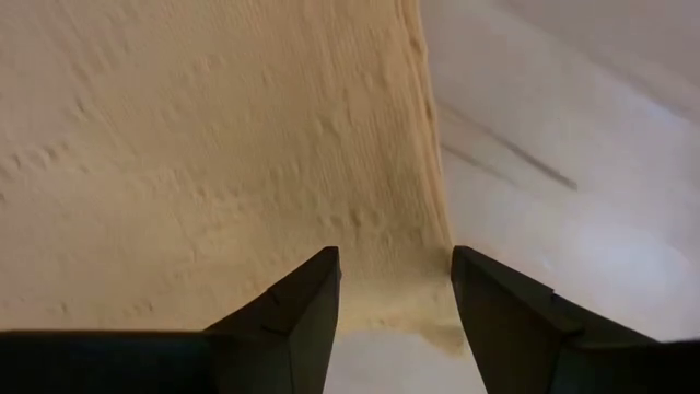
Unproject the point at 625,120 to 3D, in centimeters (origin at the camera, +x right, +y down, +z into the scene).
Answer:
(9.4, -2.8, 12.2)

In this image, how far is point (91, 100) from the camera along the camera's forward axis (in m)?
0.126

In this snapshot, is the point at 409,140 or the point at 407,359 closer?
the point at 409,140

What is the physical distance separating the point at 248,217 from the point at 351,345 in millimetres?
82

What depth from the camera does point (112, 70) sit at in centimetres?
12.2

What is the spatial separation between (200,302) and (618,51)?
0.623ft

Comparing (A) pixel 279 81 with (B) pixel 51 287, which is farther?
(B) pixel 51 287

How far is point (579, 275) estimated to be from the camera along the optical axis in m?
0.150

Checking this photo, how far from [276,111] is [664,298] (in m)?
0.182

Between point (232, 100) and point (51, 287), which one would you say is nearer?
point (232, 100)

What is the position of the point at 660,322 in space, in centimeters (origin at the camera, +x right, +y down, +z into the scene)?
(13.9, 5.5, 15.9)

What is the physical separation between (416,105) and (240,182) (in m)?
0.072

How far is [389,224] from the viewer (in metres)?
0.137

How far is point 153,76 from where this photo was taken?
4.79 inches

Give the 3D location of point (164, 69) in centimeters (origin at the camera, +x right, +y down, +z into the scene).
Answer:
(-6.5, -4.5, 12.1)

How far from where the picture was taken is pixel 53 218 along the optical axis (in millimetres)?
148

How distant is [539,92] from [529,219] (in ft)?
0.161

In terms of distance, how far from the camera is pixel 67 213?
0.147 metres

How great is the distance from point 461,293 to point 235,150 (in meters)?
0.092

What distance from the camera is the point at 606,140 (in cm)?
12.5

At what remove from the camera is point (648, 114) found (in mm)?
120
